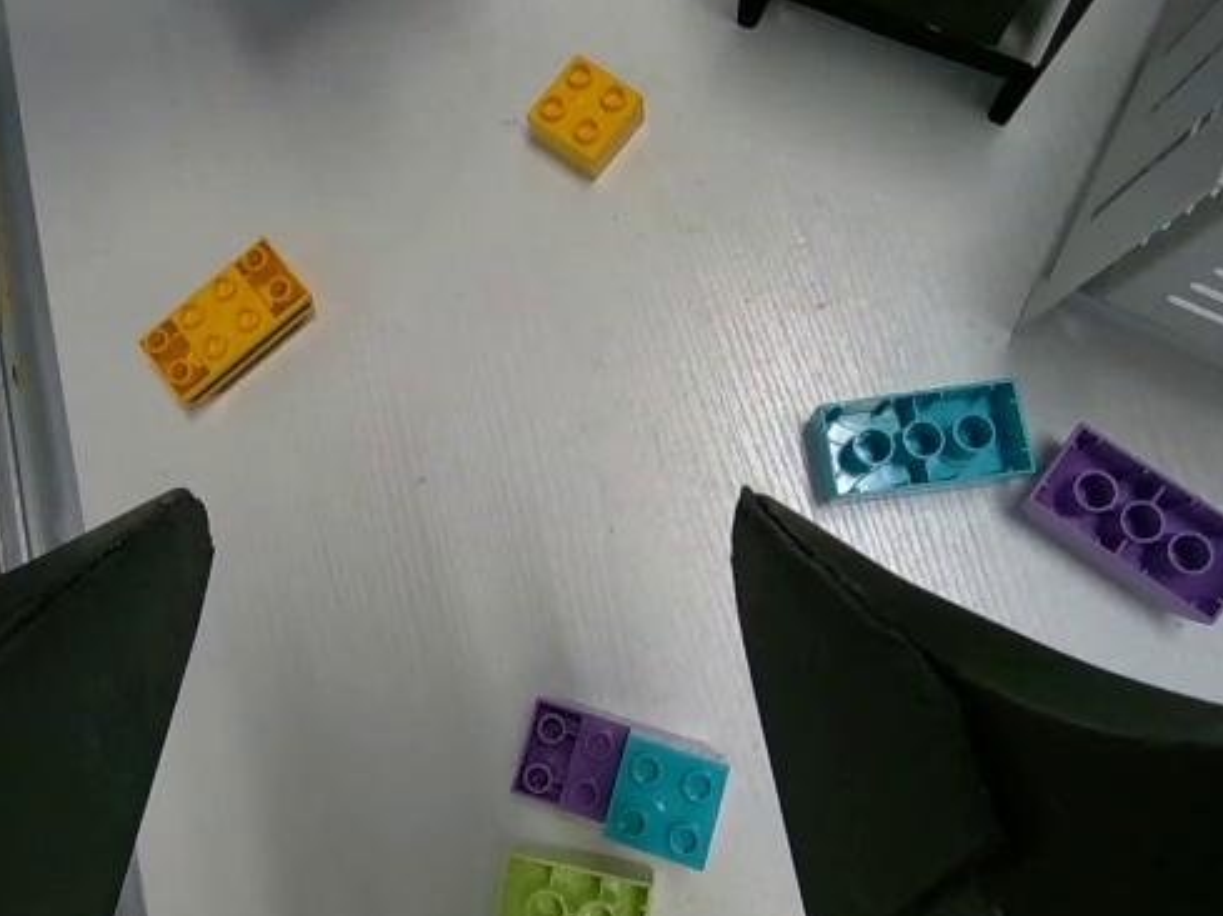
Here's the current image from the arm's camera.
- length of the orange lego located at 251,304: 6.2 centimeters
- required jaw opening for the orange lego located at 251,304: 3.4 centimeters
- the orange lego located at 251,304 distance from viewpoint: 36.8 centimeters
